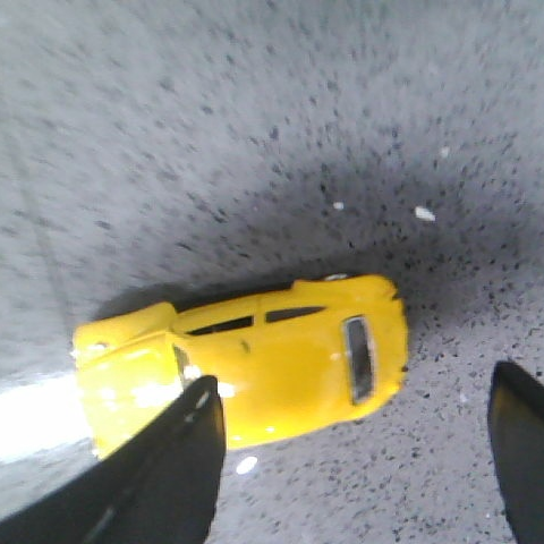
am i left of the yellow beetle at (x=306, y=357)
No.
Give the depth of the yellow beetle at (x=306, y=357) relative to the camera. Report lengths in m.
0.159 metres.
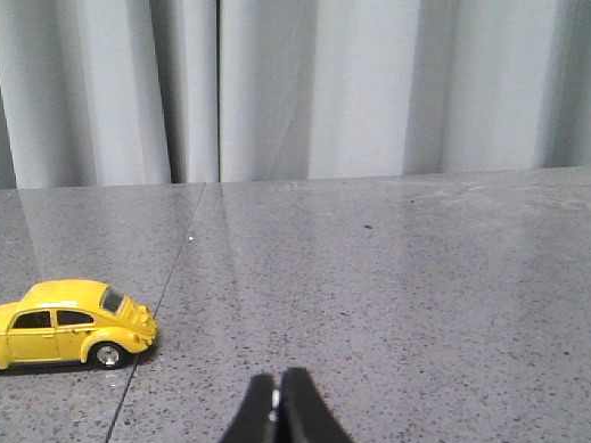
am i left of the yellow beetle at (x=70, y=319)
No.
Give the depth of the yellow beetle at (x=70, y=319) relative to the camera. Report lengths in m.
0.303 metres.
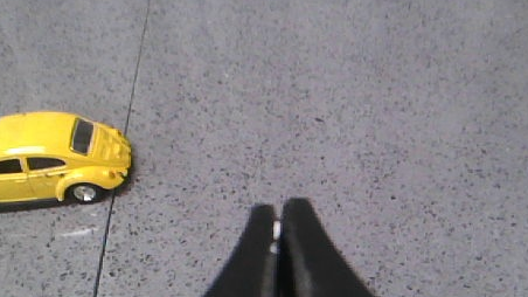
am i left of the yellow beetle at (x=40, y=154)
No.
Give the depth of the yellow beetle at (x=40, y=154) relative to the camera. Report lengths in m.
0.303 metres.
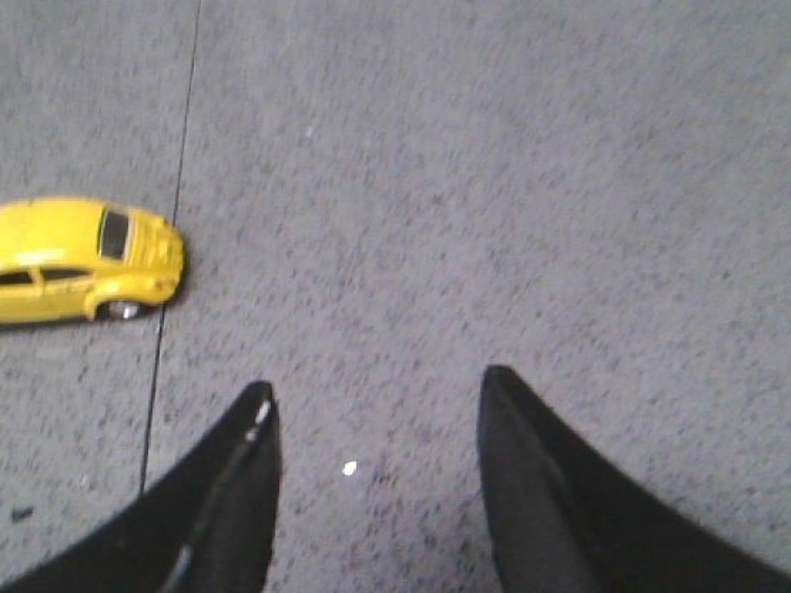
am i left of the yellow beetle at (x=52, y=258)
No.
Give the depth of the yellow beetle at (x=52, y=258) relative to the camera. Report lengths in m.
0.268 metres.
